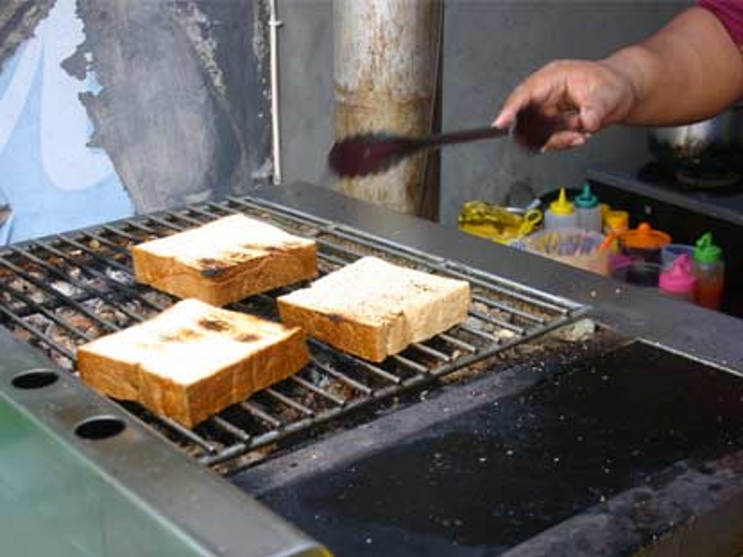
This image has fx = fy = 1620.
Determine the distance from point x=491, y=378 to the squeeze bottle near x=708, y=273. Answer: 109 cm
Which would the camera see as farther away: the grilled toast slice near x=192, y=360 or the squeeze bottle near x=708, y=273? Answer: The squeeze bottle
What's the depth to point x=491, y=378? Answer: 115 cm
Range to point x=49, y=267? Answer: 129 cm
